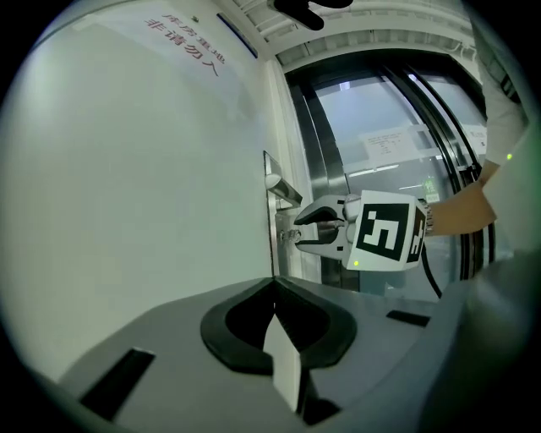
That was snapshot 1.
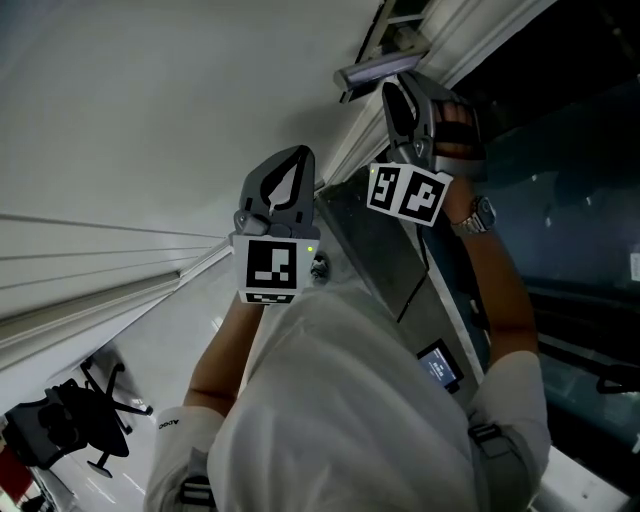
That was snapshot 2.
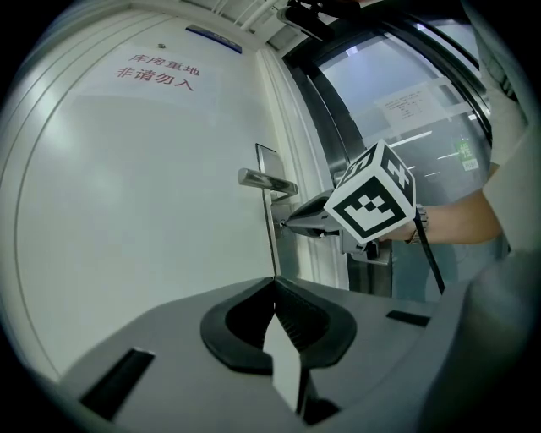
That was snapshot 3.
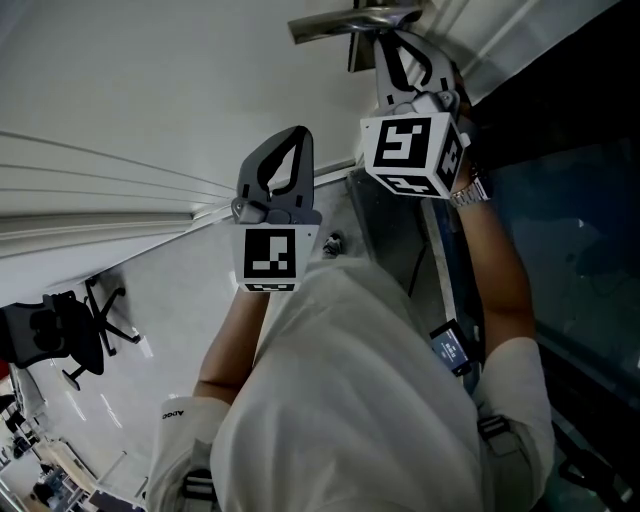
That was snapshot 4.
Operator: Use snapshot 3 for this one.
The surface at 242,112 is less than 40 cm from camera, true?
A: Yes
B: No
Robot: A
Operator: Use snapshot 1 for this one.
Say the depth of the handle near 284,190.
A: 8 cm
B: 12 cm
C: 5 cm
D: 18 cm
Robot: D
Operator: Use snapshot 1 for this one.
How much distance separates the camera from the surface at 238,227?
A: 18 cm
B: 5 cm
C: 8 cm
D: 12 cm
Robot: A
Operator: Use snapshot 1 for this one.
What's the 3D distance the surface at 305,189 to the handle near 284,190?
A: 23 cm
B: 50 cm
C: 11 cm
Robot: A
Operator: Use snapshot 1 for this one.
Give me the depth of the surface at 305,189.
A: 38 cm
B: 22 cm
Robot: A
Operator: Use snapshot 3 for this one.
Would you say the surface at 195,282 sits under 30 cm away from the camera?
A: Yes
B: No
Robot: A
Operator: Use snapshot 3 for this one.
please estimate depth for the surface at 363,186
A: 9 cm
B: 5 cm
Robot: A
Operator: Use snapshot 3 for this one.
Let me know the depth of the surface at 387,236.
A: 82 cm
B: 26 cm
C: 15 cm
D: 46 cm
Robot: C
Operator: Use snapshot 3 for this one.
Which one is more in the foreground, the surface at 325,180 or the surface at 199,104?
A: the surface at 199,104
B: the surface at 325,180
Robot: A
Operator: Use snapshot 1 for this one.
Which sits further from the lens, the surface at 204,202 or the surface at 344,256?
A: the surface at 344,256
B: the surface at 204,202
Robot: A
